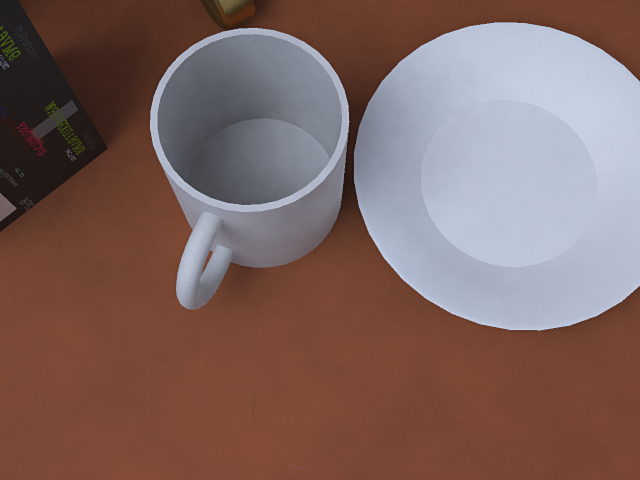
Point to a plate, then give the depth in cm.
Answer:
(506, 175), 45.6 cm

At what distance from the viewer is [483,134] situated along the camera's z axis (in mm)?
462

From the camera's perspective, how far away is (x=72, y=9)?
48.5 cm

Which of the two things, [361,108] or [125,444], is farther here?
[361,108]

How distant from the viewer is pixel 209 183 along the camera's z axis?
45.4 cm

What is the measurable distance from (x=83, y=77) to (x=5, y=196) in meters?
0.086

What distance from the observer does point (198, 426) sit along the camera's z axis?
424 mm

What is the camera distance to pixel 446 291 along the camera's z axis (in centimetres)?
42.4

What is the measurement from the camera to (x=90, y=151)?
0.451 metres

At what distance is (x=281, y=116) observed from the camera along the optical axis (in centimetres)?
45.8

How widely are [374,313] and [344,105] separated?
11.9 cm

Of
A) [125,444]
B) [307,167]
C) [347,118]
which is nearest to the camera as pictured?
[347,118]

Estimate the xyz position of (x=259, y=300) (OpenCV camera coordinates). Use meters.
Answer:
(-0.030, 0.030, 0.441)

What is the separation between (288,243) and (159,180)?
0.293ft

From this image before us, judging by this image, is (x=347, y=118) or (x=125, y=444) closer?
(x=347, y=118)

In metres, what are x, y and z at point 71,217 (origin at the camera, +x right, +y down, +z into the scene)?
(-0.128, -0.012, 0.452)

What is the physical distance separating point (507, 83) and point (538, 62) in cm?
1.9

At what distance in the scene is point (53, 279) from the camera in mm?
443
